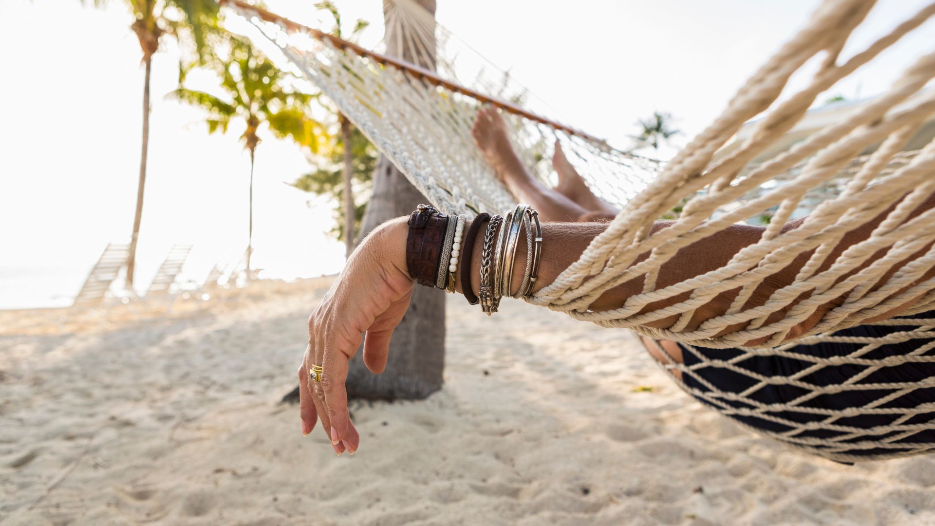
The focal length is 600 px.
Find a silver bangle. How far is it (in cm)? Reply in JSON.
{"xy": [500, 255], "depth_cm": 41.4}
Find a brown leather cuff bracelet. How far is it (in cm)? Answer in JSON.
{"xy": [425, 244], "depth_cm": 43.5}
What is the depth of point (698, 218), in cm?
32.3
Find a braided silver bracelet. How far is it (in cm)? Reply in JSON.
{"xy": [486, 268], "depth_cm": 41.8}
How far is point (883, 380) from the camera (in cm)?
54.4
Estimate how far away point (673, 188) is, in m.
0.318
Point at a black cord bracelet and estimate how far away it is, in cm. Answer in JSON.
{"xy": [469, 256], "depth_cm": 43.2}
